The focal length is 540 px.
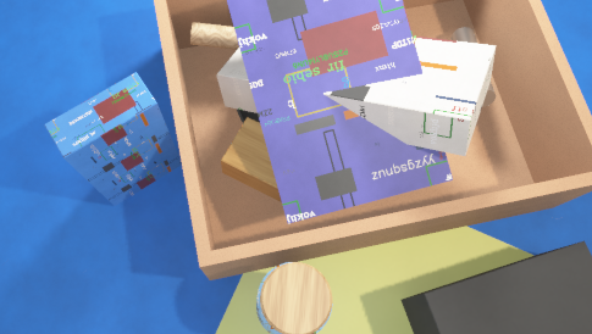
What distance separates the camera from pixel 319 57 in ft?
1.67

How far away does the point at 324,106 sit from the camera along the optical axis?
51.0 centimetres

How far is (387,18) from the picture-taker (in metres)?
0.51

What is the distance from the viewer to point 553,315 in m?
0.52

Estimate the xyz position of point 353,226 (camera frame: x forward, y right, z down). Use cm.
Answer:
(50.0, 5.1, 5.4)

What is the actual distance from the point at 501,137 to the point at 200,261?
0.40 m

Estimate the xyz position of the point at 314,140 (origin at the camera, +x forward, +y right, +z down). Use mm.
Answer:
(510, 16, -25)

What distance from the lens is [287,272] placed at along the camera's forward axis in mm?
467

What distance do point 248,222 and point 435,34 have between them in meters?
0.34

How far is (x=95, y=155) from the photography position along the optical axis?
0.47 m

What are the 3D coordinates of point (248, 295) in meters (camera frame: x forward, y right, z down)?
(0.588, -0.052, 0.139)

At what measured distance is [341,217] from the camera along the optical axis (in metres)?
0.62

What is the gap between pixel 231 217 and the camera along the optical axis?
612 millimetres

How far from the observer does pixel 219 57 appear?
2.198 ft

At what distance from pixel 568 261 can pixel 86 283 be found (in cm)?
49.0

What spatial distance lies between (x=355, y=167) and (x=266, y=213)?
0.482 ft

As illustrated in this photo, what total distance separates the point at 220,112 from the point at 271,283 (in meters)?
0.26
